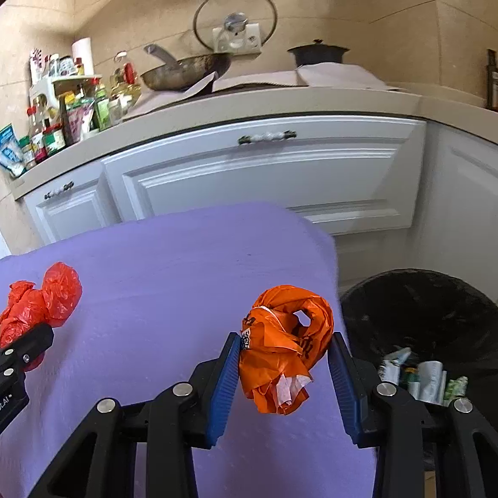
the black bag located at (x=435, y=324) depth value: 14.2 inches
measured depth of the orange bag located at (x=286, y=341): 4.2 inches
distance from the black bag located at (x=435, y=324) to the orange bag located at (x=286, y=341): 13.8 inches
